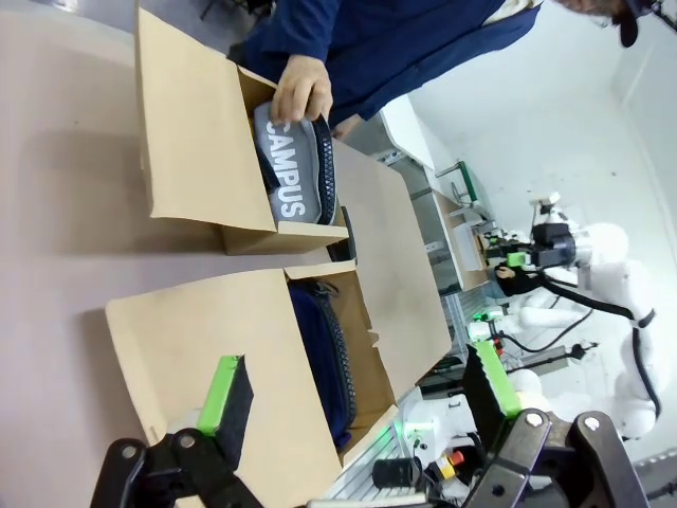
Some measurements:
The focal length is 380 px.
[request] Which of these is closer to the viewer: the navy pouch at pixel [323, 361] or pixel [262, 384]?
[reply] pixel [262, 384]
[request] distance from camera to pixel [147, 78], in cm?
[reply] approximately 26.9 centimeters
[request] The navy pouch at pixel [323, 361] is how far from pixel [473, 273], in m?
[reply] approximately 2.345 meters
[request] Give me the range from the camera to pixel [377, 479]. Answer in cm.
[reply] approximately 82.7 centimeters
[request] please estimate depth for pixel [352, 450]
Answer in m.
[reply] approximately 0.459 meters
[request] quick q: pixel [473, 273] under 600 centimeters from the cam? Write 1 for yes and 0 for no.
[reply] 1
